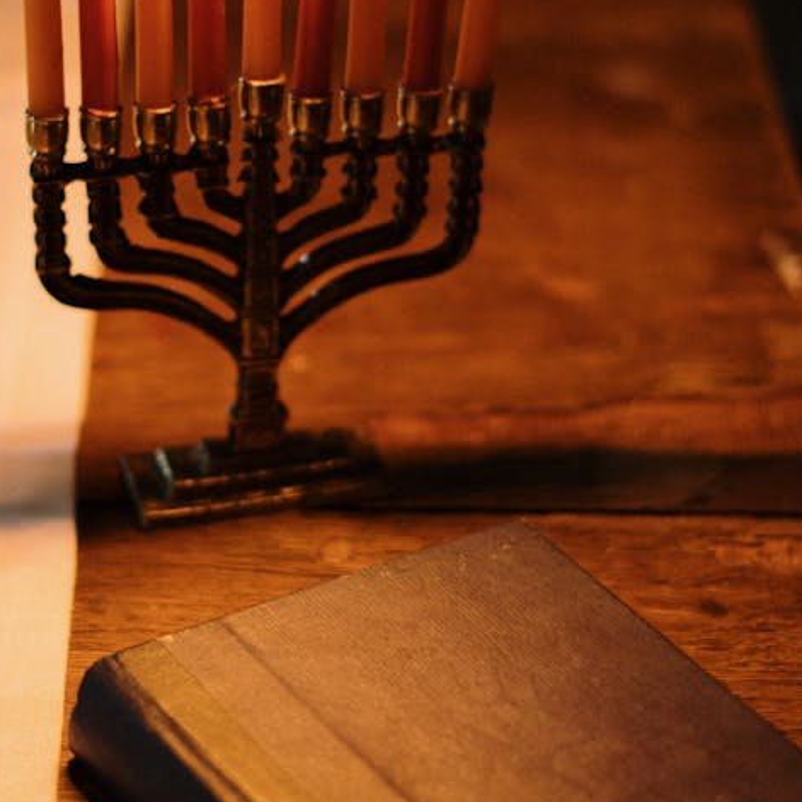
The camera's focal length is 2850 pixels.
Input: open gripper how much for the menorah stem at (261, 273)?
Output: 0.9 cm
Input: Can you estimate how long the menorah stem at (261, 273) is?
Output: 9.9 cm
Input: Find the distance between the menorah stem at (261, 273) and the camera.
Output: 76.3 cm
